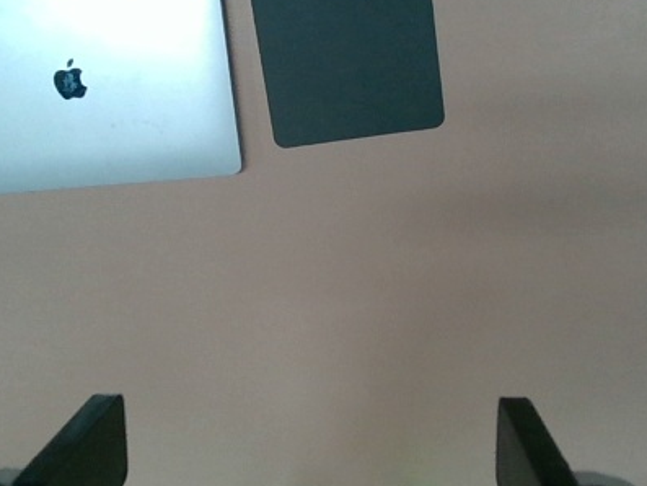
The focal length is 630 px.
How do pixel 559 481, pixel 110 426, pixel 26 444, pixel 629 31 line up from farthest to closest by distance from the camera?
pixel 26 444, pixel 629 31, pixel 110 426, pixel 559 481

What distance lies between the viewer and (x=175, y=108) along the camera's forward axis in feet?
1.942

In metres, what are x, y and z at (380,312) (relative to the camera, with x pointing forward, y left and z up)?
(0.659, -0.059, -0.070)

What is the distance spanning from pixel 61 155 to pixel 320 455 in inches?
16.48

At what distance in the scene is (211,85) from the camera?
58.2 centimetres

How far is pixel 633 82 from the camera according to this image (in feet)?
1.872

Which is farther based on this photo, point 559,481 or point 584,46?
point 584,46

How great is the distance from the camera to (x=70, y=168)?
621 mm

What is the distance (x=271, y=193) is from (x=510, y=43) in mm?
269

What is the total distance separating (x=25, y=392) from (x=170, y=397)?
15.8cm

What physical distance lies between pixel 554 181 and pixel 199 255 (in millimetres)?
361

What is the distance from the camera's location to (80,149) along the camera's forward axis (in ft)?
2.009

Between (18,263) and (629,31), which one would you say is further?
(18,263)

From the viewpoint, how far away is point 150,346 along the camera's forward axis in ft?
2.247

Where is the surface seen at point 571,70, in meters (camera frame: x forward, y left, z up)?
(0.570, -0.232, 0.161)

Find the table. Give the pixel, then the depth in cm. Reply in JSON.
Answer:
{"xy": [315, 447], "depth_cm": 71.6}

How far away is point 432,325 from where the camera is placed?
66.1cm

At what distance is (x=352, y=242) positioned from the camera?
636mm
